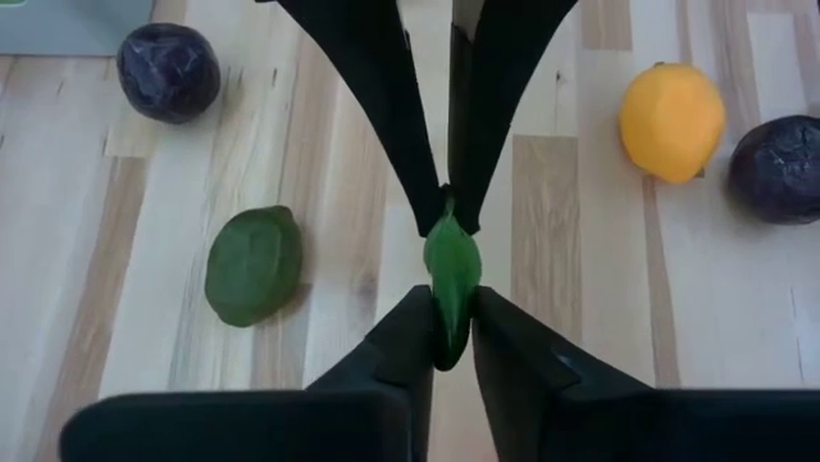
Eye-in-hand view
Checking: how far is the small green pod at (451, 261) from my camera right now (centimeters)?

10.0 centimeters

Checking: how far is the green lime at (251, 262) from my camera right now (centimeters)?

24.2 centimeters

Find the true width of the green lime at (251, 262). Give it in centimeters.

5.4 centimeters

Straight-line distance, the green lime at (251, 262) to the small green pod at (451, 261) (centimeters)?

17.6 centimeters

